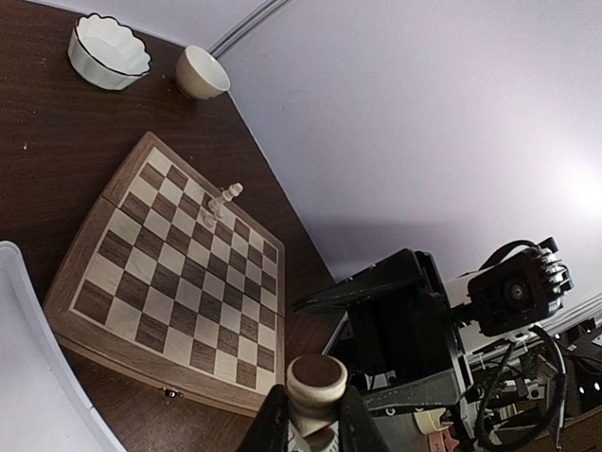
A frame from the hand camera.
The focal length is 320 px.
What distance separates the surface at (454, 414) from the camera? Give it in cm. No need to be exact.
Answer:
I'd estimate 100cm.
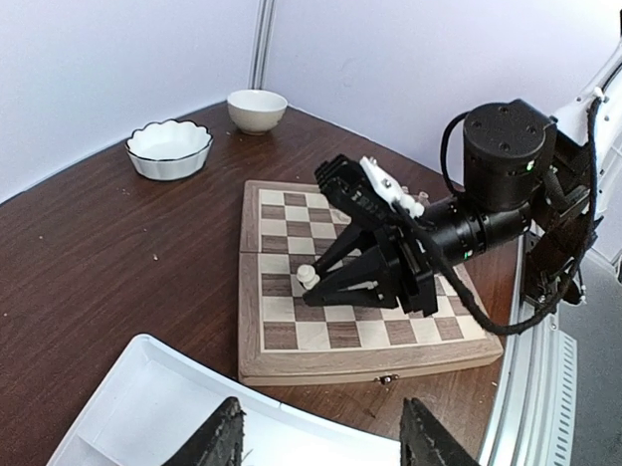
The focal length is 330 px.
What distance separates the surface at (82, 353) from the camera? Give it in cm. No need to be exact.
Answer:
I'd estimate 26cm.
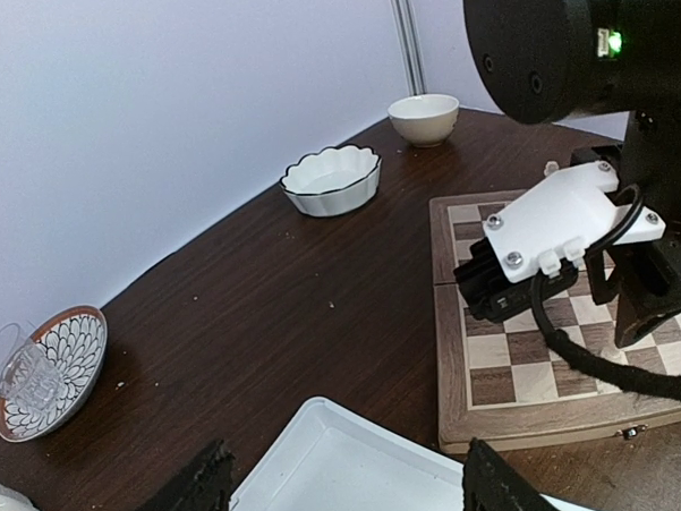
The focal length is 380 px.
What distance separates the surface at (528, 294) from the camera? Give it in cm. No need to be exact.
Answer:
I'd estimate 15cm.
